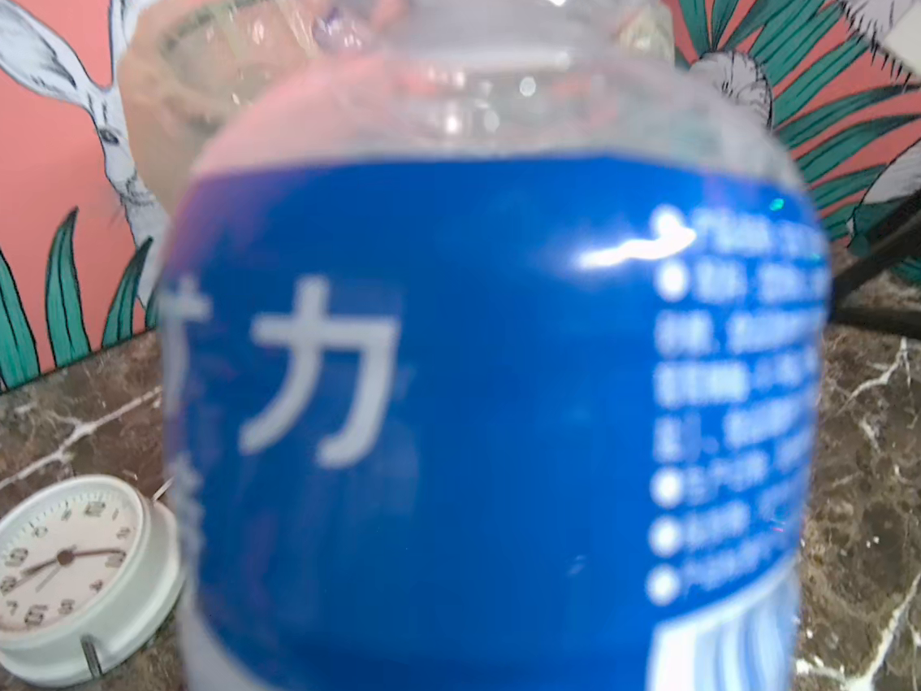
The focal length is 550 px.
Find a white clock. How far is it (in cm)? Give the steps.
Position in the image: (71, 583)
Edge pixels: (19, 505), (134, 650)
Size in pixels = √((134 - 19)² + (650 - 505)²) = 185 px
Physical size ≈ 12.0 cm
Distance from the camera = focal length × physical size / size in pixels = 550 × 12.0 / 185 = 35.7 cm
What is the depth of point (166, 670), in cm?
34.4
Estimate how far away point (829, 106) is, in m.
0.658
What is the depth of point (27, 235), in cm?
48.1
